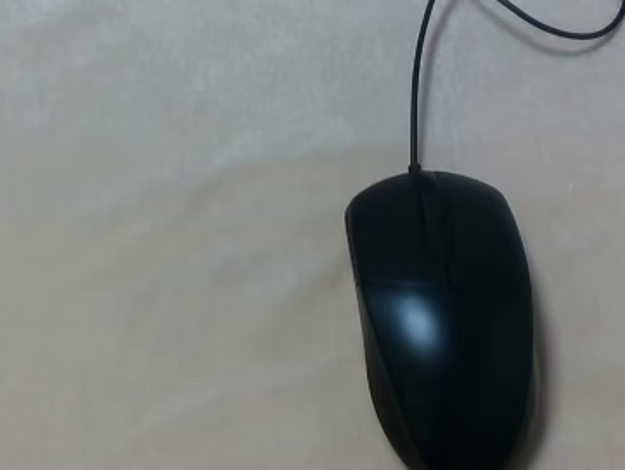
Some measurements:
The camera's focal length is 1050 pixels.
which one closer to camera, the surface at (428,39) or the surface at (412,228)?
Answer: the surface at (412,228)
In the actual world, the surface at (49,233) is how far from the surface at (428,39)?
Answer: 17.1 centimetres
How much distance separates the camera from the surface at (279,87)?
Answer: 41.7 centimetres
